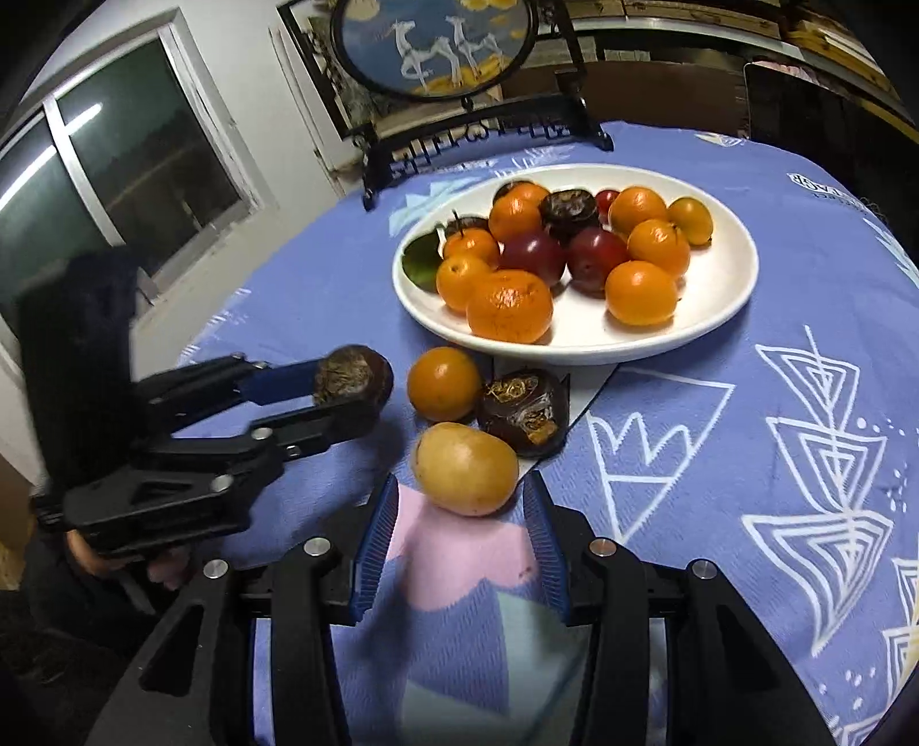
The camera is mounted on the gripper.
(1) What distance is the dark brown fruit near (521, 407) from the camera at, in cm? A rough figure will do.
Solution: Its depth is about 15 centimeters.
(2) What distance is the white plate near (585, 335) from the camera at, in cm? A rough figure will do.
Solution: Its depth is about 18 centimeters.
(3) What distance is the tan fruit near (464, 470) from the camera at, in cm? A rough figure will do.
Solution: Its depth is about 13 centimeters.
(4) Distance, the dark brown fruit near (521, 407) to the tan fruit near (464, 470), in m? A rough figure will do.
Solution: ~0.04 meters
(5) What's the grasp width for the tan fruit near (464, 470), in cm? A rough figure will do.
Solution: I'd estimate 4 centimeters.
